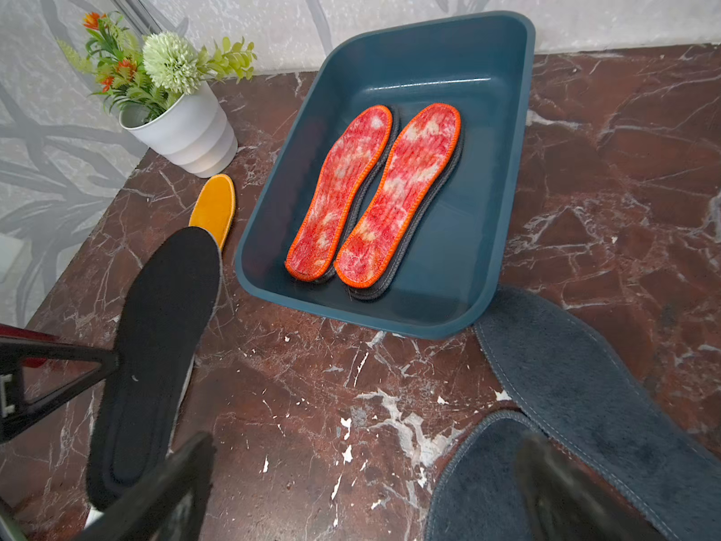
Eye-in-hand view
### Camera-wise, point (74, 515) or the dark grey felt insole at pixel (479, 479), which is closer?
dark grey felt insole at pixel (479, 479)

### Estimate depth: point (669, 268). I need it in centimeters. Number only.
25

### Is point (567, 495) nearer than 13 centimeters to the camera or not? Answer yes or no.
Yes

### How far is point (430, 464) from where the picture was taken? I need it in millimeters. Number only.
246

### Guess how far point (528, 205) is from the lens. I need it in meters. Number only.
0.31

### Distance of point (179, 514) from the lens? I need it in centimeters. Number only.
8

